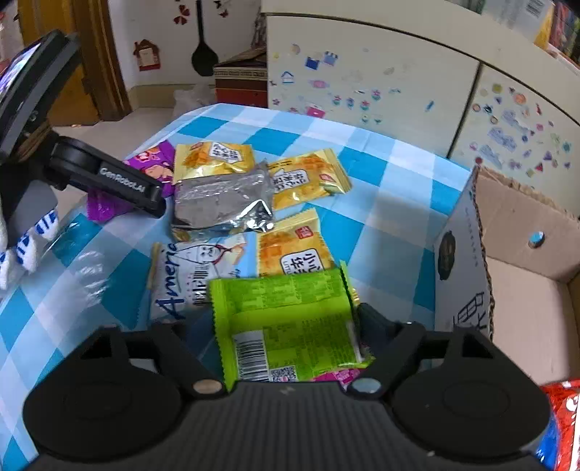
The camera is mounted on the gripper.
**Question:** the depth at the open cardboard box at (508,275)?
**Answer:** That's 179 millimetres.

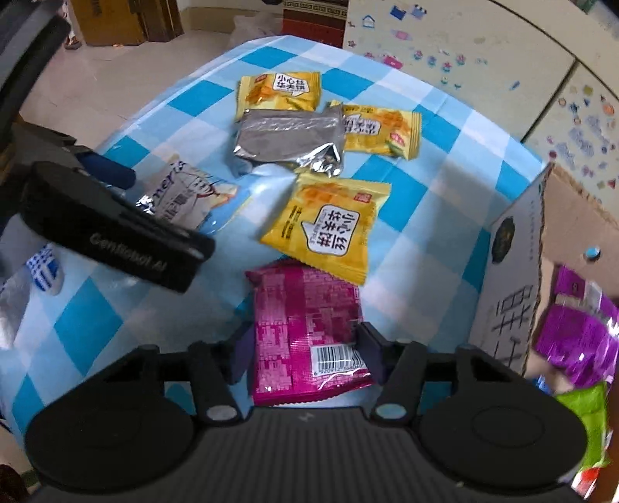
**Question:** the depth at the barcode at (336,359)?
**Answer:** That's 131 millimetres.

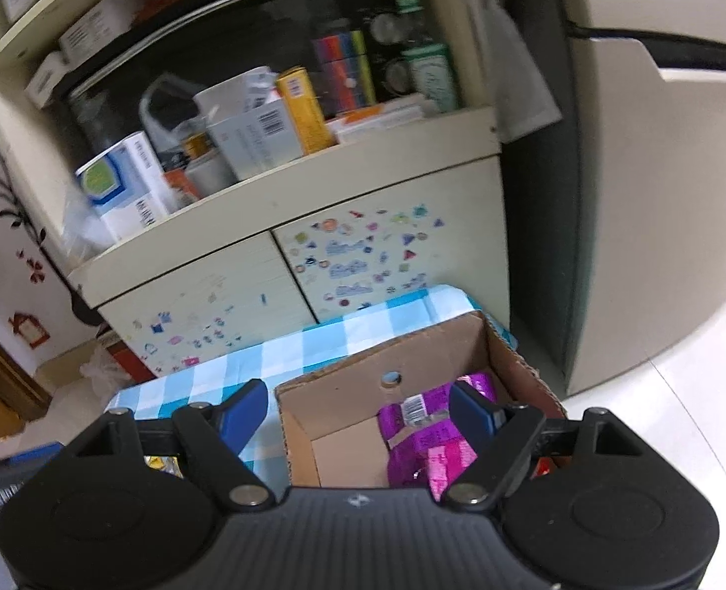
**Question:** the depth at the cream cabinet at (363,203)?
**Answer:** That's 384 millimetres.

